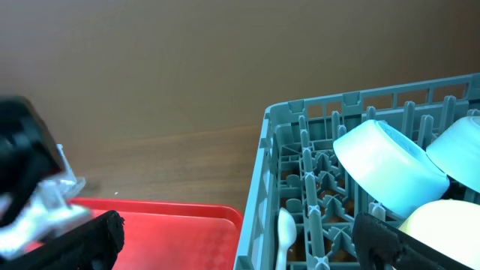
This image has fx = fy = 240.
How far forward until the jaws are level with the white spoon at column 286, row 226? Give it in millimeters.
about 134 millimeters
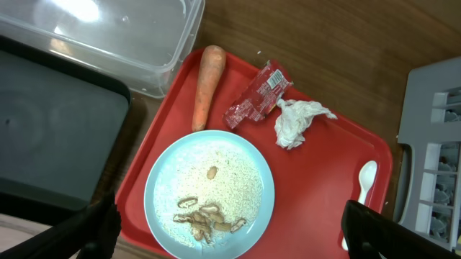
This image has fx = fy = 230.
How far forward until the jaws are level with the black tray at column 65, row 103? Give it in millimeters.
about 222 millimeters
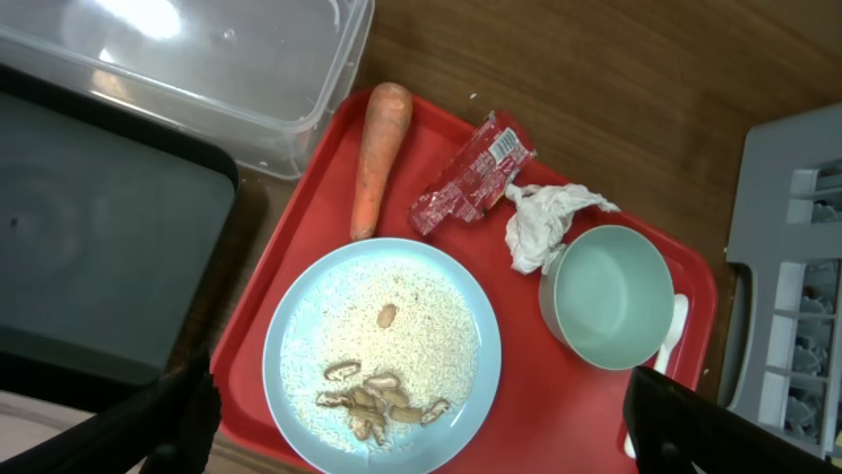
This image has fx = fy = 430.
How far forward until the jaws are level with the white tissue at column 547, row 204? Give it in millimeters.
about 270 millimeters
